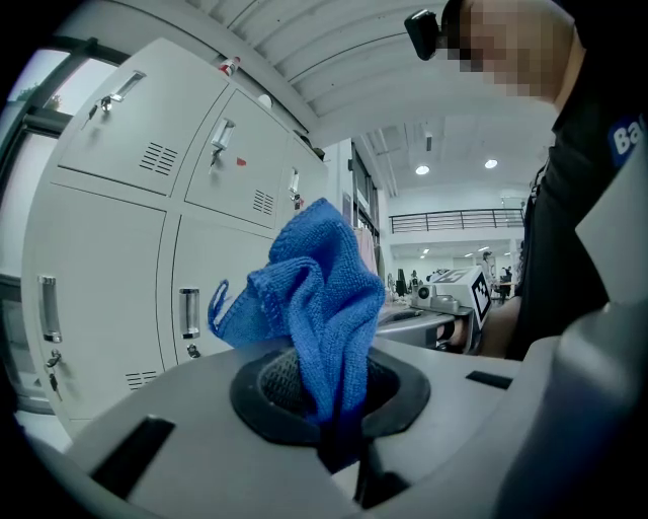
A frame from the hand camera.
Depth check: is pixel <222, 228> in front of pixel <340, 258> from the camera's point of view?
no
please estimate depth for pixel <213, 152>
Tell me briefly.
It's about 28.7 cm away.
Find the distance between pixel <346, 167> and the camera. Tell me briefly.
Its depth is about 220.4 cm.
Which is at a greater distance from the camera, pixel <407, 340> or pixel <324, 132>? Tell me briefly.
Farther: pixel <324, 132>
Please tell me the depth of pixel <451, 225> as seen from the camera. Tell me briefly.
Roughly 436.5 cm from the viewpoint.
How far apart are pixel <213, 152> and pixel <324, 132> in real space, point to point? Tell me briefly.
My estimate is 149.6 cm.
